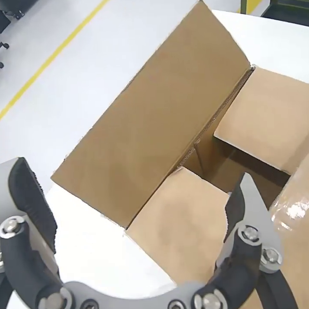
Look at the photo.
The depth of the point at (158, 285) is 37.2 cm.
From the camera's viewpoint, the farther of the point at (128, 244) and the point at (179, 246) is the point at (128, 244).
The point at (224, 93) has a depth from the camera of 32.4 cm.
